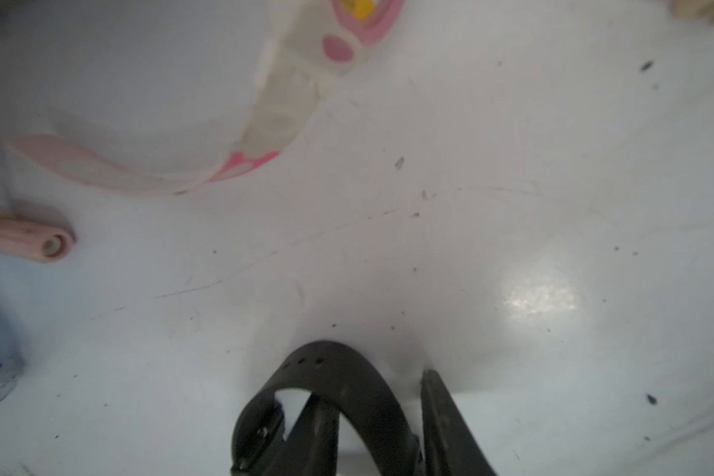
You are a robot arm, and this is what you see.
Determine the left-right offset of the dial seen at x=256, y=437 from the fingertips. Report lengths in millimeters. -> Roughly 48 millimeters left for the dial seen at x=256, y=437.
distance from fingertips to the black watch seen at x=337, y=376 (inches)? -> I'd put it at 0.8 inches.
